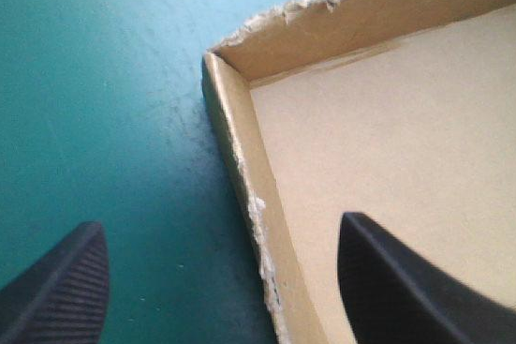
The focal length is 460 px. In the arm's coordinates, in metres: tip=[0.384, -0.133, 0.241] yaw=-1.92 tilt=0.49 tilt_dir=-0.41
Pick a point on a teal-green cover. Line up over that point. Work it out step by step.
Teal-green cover: at (62, 67)
Where the gripper would land: (212, 214)
Gap right in the picture ≈ -0.088 m
Gap up in the picture ≈ 0.090 m
Picture right, in the arm's axes = (cos(yaw), sin(yaw)) = (cos(-1.92), sin(-1.92)) = (-0.342, -0.940)
Picture up, in the arm's axes = (-sin(yaw), cos(yaw)) = (0.940, -0.342)
Move = gap right × picture right + gap up × picture up = -0.088 × (-0.342, -0.940) + 0.090 × (0.940, -0.342) = (0.115, 0.052) m
Goal = tip + move = (0.384, -0.133) + (0.115, 0.052) = (0.499, -0.081) m
Distance to move = √(0.115² + 0.052²) = 0.126 m
Lined up to begin with (within 0.02 m)? 0.126 ≥ 0.02, so no
